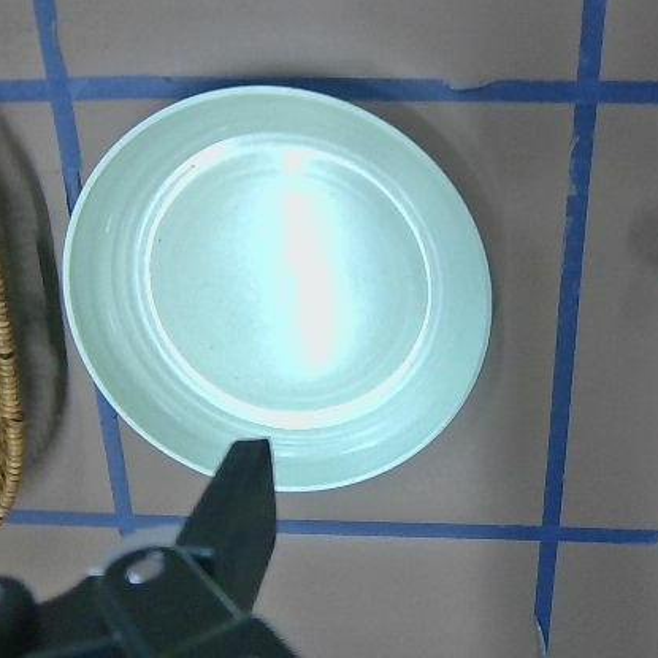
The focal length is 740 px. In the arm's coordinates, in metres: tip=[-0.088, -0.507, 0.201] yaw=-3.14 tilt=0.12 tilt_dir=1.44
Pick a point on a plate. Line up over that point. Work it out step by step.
Plate: pixel (275, 273)
Where the gripper would land: (481, 233)
Gap right in the picture ≈ -0.098 m
Gap up in the picture ≈ -0.023 m
Picture right, in the arm's axes = (cos(yaw), sin(yaw)) = (cos(-3.14), sin(-3.14)) = (-1.000, -0.002)
Picture up, in the arm's axes = (-sin(yaw), cos(yaw)) = (0.002, -1.000)
Move = gap right · picture right + gap up · picture up = -0.098 · (-1.000, -0.002) + (-0.023) · (0.002, -1.000) = (0.098, 0.023) m
New position = tip + move = (-0.088, -0.507) + (0.098, 0.023) = (0.010, -0.484) m
Distance to move = √(0.098² + 0.023²) = 0.101 m
Lined up before moving (within 0.02 m)? 0.101 ≥ 0.02, so no
